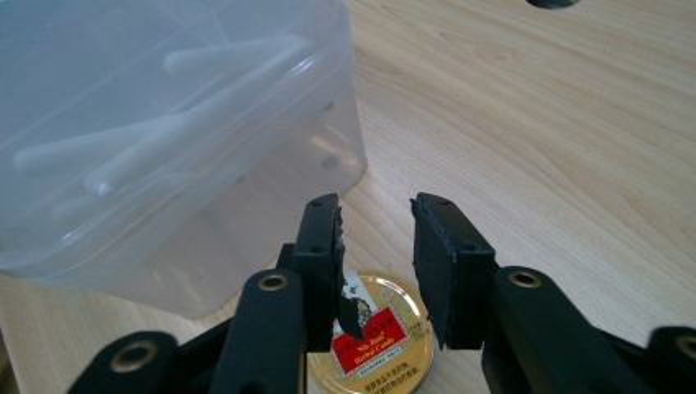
<question>The spot at pixel [685, 143] is how far from the spot at pixel [366, 302] (centimetres)? Tell me briefly.</question>
<answer>Estimated: 23.3 centimetres.</answer>
<question>Which is further off, the spot at pixel [685, 143] or the box wall @ [123, 140]? Tell me briefly.</question>
<answer>I'd go with the spot at pixel [685, 143].</answer>
<question>Under 40 centimetres from the camera, the round gold tin @ [378, 345]?</question>
<answer>Yes</answer>
<question>Where along the depth axis is the spot at pixel [248, 79], counting from the camera (centimetres)? Tell me briefly.</question>
<answer>Its depth is about 15.0 centimetres.</answer>
<question>If I drew a straight line from the box wall @ [123, 140] to the spot at pixel [412, 158], how long would it be (centimetres)? Tell me briefly.</question>
<answer>My estimate is 18.5 centimetres.</answer>
<question>From where the camera sits, does the spot at pixel [266, 109] lie nearer than the spot at pixel [412, 158]?</question>
<answer>Yes</answer>
<question>Give me the depth of the spot at pixel [670, 307]. Report lengths in centimetres. Tell me briefly.</question>
<answer>That's 18.9 centimetres.</answer>
<question>Along the viewing direction, how far away is the spot at pixel [366, 302] (centimetres)? Tell me briefly.</question>
<answer>It's roughly 19.3 centimetres from the lens.</answer>
